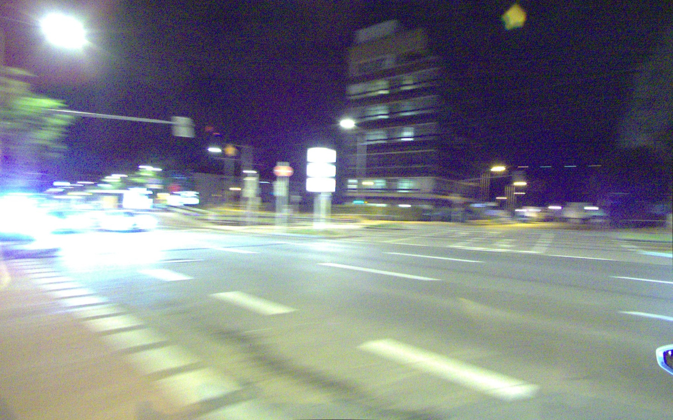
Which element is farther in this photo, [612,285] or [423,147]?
[423,147]

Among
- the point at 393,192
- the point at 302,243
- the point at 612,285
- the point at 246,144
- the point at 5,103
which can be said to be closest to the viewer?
the point at 612,285

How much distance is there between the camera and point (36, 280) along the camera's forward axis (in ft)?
20.1

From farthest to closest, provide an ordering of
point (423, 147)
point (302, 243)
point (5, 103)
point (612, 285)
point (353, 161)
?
point (353, 161)
point (423, 147)
point (5, 103)
point (302, 243)
point (612, 285)

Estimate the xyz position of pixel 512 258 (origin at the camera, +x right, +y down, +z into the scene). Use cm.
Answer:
(487, 125, 968)

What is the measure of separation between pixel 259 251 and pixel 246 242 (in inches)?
130

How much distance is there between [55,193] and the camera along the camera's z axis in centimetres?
7617

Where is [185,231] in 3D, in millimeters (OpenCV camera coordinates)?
(-8969, 1057, 20129)

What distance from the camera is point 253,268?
7581 mm

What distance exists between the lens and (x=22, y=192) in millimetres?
13464

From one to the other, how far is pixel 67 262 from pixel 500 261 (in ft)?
35.1

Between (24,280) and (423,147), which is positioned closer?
(24,280)

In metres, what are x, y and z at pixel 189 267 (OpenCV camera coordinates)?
(-3.35, 1.18, 7.71)

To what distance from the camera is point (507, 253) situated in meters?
10.8

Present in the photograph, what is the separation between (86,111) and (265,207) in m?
53.0

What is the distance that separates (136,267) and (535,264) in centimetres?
937

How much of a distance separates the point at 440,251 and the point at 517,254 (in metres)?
2.25

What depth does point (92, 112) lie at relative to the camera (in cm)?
1513

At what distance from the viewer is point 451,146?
181ft

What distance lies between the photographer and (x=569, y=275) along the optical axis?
7350 millimetres

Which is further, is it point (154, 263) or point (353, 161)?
point (353, 161)

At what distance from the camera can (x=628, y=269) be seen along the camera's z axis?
8121 mm

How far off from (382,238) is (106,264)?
10.6 meters
